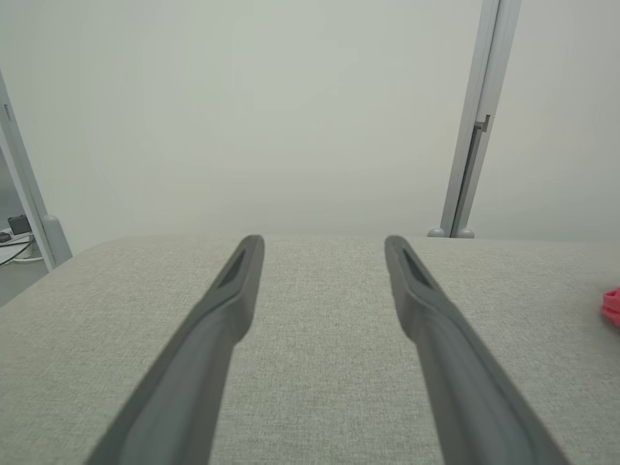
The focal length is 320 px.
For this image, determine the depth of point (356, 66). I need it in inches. About 23.1 inches.
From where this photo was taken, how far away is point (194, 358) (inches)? About 2.6 inches.
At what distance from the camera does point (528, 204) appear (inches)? About 26.7 inches.
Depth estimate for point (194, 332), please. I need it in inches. About 2.8 inches.
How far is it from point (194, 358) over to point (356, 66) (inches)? About 24.9 inches.
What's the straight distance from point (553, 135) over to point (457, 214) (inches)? About 9.9 inches.
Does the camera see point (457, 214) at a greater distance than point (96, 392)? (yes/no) Yes.
